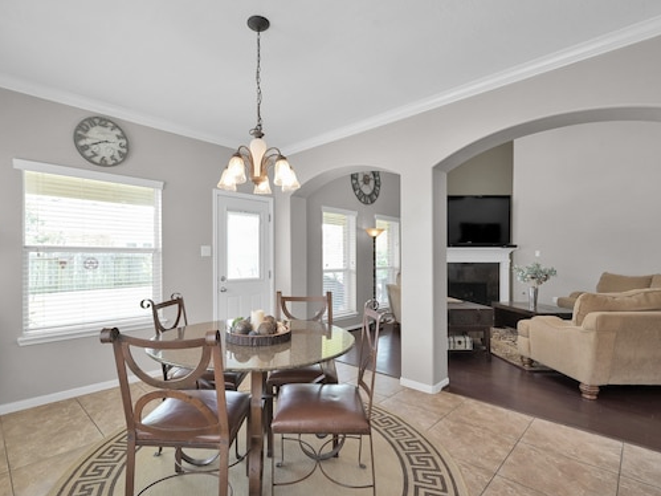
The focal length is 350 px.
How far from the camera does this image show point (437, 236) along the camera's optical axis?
10.7 feet

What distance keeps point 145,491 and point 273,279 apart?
9.59 ft

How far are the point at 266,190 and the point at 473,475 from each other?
80.2 inches

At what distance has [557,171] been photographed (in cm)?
710

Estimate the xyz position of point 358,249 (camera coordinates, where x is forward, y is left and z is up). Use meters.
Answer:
(5.95, -0.44, -0.05)

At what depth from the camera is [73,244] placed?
284 cm

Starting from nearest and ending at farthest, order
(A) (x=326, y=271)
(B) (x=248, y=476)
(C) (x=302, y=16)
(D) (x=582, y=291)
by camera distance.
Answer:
(B) (x=248, y=476)
(C) (x=302, y=16)
(A) (x=326, y=271)
(D) (x=582, y=291)

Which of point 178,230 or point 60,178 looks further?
point 178,230

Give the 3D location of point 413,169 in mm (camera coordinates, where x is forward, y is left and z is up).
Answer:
(3305, -753, 722)

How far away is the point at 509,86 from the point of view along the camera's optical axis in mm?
2832

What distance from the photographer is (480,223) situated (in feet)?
24.5

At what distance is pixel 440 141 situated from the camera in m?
3.15

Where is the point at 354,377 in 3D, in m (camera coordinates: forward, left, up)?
(3.48, -0.23, -1.31)

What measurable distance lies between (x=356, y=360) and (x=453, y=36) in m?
3.19

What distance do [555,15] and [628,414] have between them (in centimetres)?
292

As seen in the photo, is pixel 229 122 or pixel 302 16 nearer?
pixel 302 16

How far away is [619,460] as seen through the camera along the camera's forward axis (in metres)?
2.18

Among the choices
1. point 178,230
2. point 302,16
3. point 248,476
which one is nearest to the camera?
point 248,476

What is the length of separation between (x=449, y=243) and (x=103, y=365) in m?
6.41

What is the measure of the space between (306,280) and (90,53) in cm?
338

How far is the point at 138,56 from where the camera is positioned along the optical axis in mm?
2341

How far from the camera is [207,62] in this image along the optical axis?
96.9 inches

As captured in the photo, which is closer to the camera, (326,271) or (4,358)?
(4,358)
